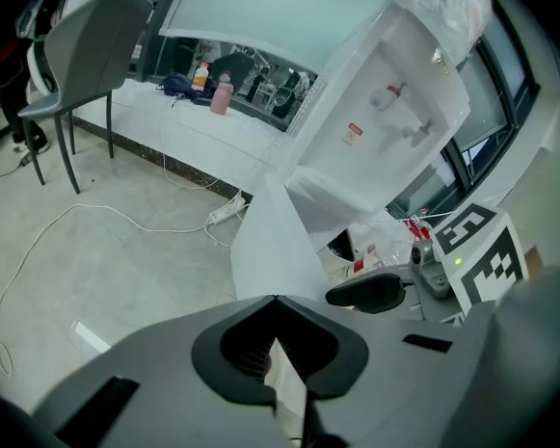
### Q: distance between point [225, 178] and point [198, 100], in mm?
423 mm

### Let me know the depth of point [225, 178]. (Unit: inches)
27.2 in

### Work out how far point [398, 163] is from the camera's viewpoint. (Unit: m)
0.277 m

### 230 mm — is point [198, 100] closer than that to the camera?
no

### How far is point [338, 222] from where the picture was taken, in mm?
454 mm

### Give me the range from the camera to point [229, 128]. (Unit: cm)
53.5 cm

